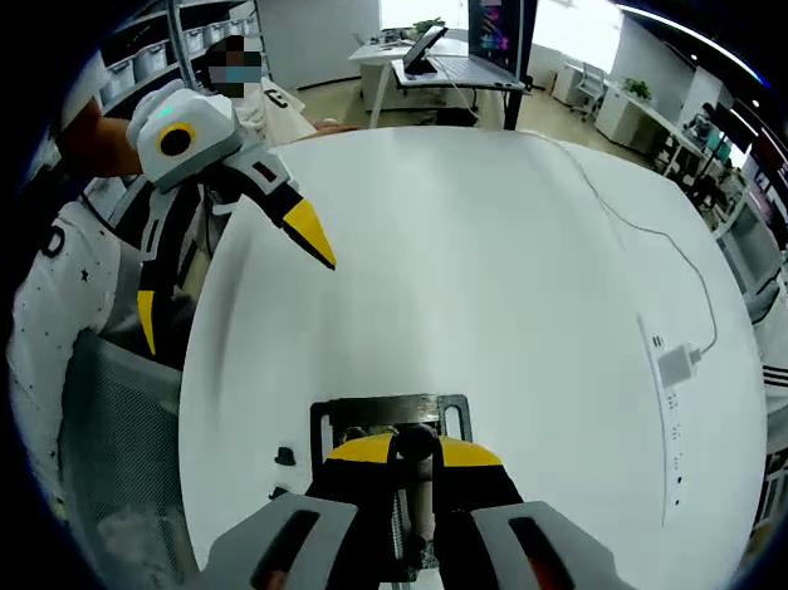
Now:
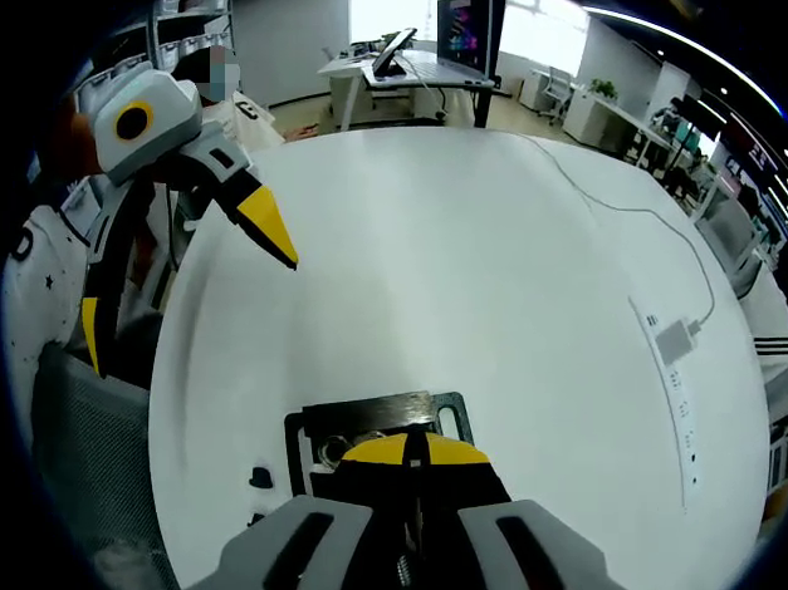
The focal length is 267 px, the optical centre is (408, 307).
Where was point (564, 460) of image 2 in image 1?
[553, 464]
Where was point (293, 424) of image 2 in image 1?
[317, 412]
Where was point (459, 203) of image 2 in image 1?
[483, 213]
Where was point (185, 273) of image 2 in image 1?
[220, 260]
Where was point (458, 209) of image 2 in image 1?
[481, 218]
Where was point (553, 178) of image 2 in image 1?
[578, 189]
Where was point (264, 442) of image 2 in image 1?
[290, 426]
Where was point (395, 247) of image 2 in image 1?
[419, 255]
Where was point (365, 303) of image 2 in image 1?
[389, 306]
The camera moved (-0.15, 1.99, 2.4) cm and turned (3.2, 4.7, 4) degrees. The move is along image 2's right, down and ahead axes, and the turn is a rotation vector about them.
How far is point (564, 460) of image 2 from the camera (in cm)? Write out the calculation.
In image 1: (553, 464)
Lens distortion: too large to triangulate
Depth by eye ~ 16.6 cm
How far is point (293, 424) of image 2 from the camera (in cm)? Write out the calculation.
In image 1: (317, 412)
Lens distortion: too large to triangulate
Depth by eye ~ 17.4 cm
